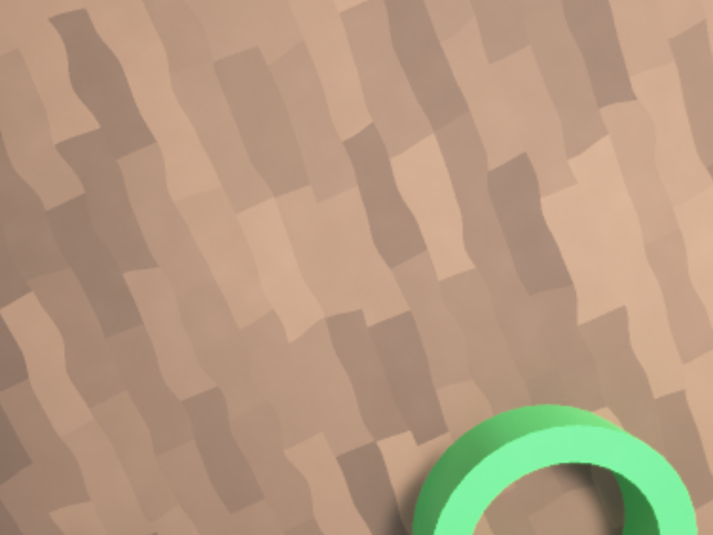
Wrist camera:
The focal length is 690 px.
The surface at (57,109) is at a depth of 23.8 centimetres.
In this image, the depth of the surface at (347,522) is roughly 27.9 centimetres.
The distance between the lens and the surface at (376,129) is 26.1 centimetres.
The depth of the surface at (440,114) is 26.5 centimetres.
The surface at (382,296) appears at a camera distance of 27.0 centimetres.
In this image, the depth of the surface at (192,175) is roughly 25.0 centimetres.
